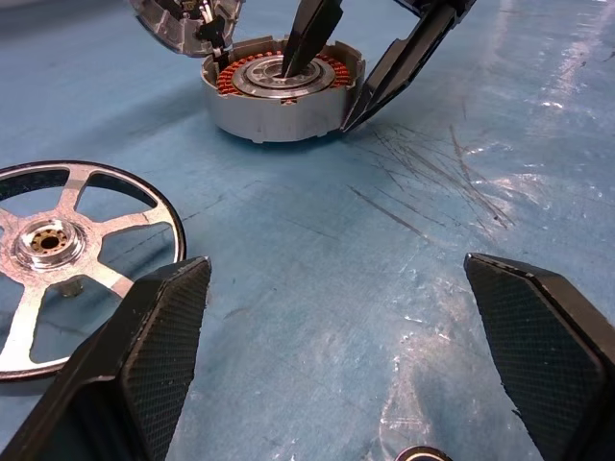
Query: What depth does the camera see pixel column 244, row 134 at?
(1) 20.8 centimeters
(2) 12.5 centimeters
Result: 1
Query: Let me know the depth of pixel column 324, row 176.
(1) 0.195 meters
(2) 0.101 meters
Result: 1
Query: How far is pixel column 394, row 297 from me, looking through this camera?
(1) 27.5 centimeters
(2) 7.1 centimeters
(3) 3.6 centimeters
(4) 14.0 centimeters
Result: 4
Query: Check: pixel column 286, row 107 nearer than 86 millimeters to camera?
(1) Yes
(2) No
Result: 2
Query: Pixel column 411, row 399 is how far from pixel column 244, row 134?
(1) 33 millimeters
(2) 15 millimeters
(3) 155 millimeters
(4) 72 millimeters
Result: 3
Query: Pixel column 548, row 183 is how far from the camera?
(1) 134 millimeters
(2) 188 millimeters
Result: 2
